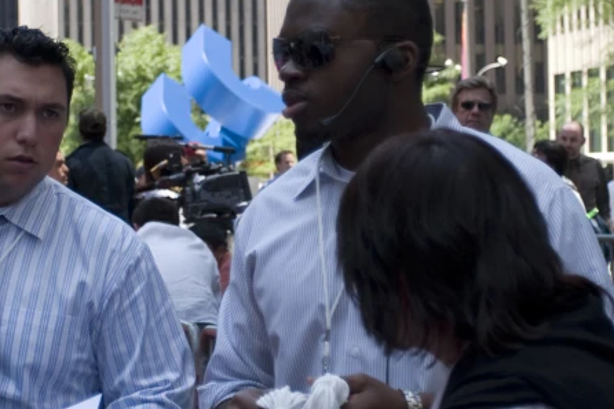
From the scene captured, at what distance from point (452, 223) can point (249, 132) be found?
79.2 feet

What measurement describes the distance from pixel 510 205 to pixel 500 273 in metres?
0.11

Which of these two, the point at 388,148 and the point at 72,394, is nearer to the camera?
the point at 388,148

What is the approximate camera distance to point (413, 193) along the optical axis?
6.93 feet

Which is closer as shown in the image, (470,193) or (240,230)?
(470,193)

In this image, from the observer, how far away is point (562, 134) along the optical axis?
1317cm

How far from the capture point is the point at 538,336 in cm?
204

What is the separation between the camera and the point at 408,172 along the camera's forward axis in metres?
2.14

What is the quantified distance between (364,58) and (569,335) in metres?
1.30

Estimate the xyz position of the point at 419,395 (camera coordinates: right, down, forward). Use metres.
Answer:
(0.20, 0.34, 2.77)

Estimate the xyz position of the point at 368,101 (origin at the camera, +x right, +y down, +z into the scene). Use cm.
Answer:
(13, -21, 322)

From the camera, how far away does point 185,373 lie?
138 inches

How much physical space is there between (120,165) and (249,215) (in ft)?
29.9

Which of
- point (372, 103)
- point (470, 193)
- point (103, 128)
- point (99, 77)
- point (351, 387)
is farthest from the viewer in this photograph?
point (99, 77)

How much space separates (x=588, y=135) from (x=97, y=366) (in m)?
75.2

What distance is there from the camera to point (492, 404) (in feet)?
6.46

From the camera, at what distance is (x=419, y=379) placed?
9.68ft

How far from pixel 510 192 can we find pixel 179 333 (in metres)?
1.54

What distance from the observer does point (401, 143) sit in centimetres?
220

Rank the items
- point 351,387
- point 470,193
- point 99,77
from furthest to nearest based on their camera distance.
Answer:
point 99,77 > point 351,387 > point 470,193

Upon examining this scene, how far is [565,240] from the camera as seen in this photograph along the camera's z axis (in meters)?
2.98

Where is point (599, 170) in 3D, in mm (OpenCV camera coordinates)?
(2531, -298, 13416)
